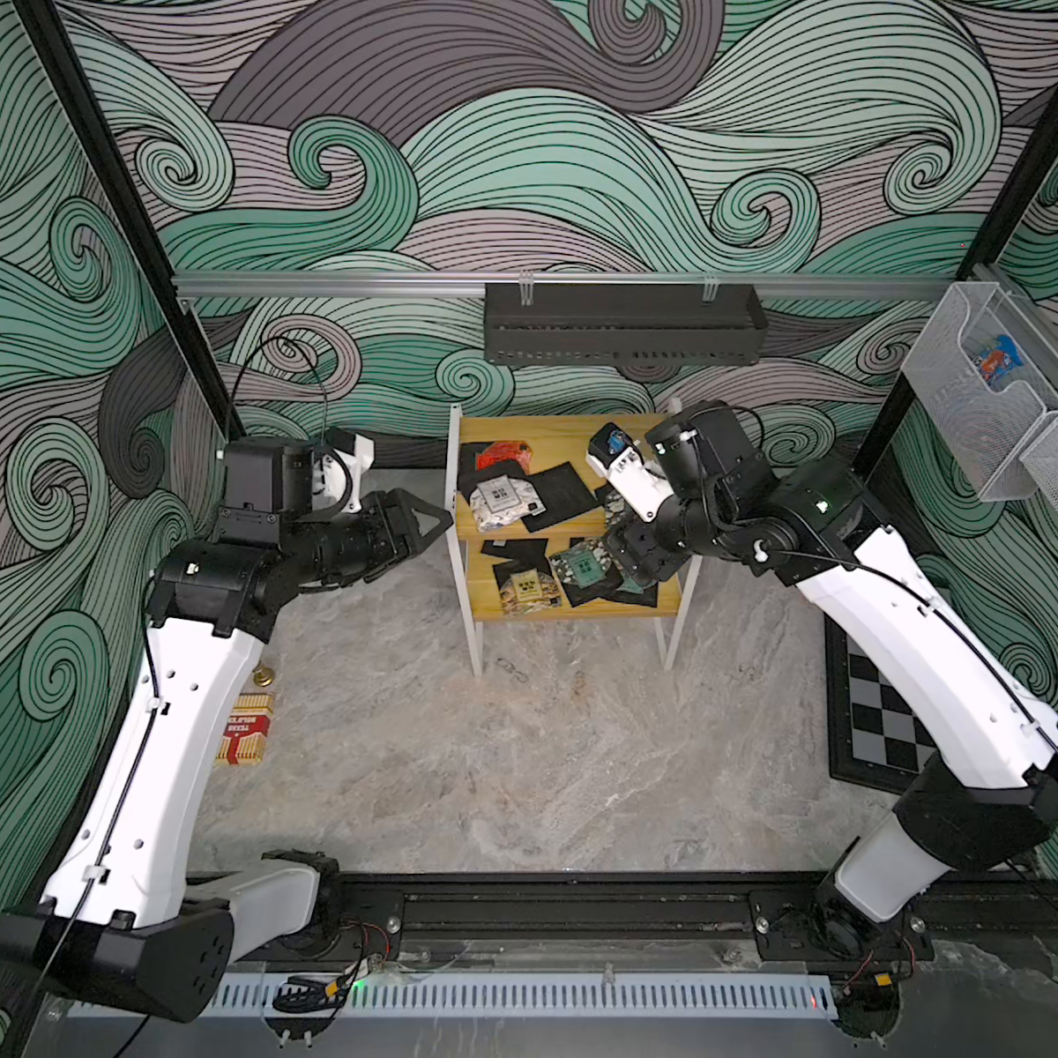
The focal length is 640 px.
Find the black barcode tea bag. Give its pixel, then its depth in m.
(523, 559), 0.901 m
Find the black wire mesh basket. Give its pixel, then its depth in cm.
(535, 324), 97.1 cm
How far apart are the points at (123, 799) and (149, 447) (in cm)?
70.6
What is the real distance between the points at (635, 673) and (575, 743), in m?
0.14
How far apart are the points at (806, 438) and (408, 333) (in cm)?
77.0
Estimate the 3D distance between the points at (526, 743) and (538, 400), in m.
0.59
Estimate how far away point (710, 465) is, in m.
0.48
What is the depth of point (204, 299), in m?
1.01
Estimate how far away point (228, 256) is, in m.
0.95
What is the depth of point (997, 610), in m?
0.93
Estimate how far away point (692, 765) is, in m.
0.88
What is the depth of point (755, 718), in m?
0.92
